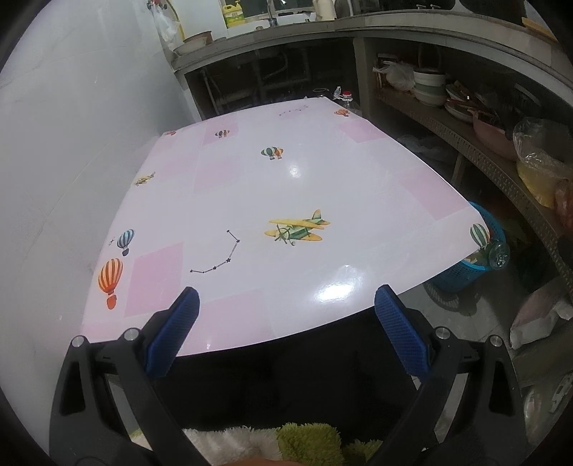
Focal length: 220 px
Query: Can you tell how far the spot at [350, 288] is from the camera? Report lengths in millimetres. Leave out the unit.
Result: 185
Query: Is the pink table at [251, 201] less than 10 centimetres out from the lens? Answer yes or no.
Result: No
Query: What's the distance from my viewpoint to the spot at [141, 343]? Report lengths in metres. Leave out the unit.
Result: 0.059
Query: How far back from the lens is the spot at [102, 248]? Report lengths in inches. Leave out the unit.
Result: 12.0
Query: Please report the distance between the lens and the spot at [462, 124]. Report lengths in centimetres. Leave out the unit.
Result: 56.0
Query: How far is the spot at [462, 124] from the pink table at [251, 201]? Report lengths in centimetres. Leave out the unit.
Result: 83.3
